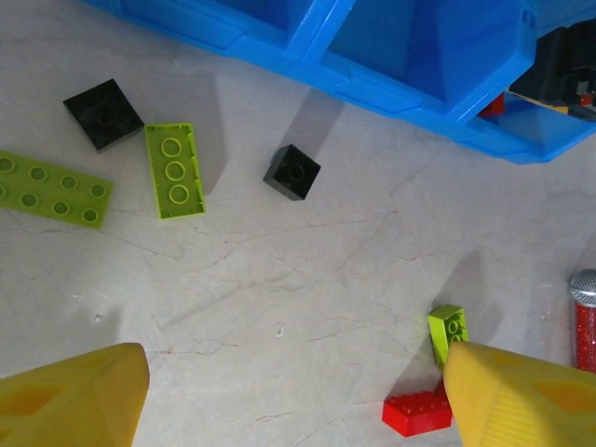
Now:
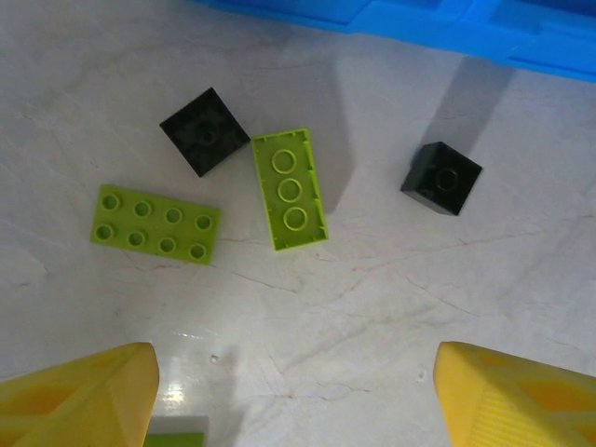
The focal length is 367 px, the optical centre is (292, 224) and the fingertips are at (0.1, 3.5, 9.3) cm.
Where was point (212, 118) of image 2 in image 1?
[111, 104]
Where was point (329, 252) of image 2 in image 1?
[206, 226]
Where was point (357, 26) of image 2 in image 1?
[232, 52]
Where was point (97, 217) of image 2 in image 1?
out of view
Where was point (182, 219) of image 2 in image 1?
[78, 186]
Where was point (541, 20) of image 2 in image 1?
[351, 69]
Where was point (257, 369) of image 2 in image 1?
[139, 327]
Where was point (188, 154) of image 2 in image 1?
[88, 130]
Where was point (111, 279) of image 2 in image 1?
out of view
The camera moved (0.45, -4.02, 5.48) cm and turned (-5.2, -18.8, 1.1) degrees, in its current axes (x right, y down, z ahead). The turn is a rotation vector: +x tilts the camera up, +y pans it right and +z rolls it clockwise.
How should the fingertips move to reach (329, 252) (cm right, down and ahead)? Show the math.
In image 1: (206, 226)
Lens distortion: small
Corrected for the turn = (206, 226) rotated by (5.2, 18.8, -1.1) degrees = (328, 193)
Parallax in y = 193 - 252 = -59 px
Pixels from centre = 193 - 224 = -31 px
Depth = (focal length * move down - pixels from centre * move ahead) / parallax = (367 * (-4.02) - (-31) * 5.48) / (-59) = (-1475.34 - (-169.88)) / (-59) = -1305.46 / (-59) = 22.1 cm
Right of the camera = (x - centre x) * depth / focal length = (329 - 292) * 22.1 / 367 = 2.2 cm
Down from the camera = (y - centre y) * depth / focal length = (252 - 224) * 22.1 / 367 = 1.7 cm
Offset = (right, down, depth) - fingertips = (2.2, 1.7, 22.1) - (0.1, 3.5, 9.3) = (2.1, -1.8, 12.8) cm
Between the fingers? no
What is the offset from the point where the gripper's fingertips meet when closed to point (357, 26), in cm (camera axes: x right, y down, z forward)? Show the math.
In image 1: (232, 52)
Lens distortion: small
Corrected for the turn = (232, 52) rotated by (5.2, 18.8, -1.1) degrees = (350, 10)
Parallax in y = 10 - 26 = -16 px
Pixels from centre = 10 - 224 = -214 px
Depth = (focal length * move down - pixels from centre * move ahead) / parallax = (367 * (-4.02) - (-214) * 5.48) / (-16) = (-1475.34 - (-1172.72)) / (-16) = -302.62 / (-16) = 18.9 cm
Right of the camera = (x - centre x) * depth / focal length = (357 - 292) * 18.9 / 367 = 3.3 cm
Down from the camera = (y - centre y) * depth / focal length = (26 - 224) * 18.9 / 367 = -10.2 cm
Offset = (right, down, depth) - fingertips = (3.3, -10.2, 18.9) - (0.1, 3.5, 9.3) = (3.2, -13.7, 9.6) cm
Between the fingers? no
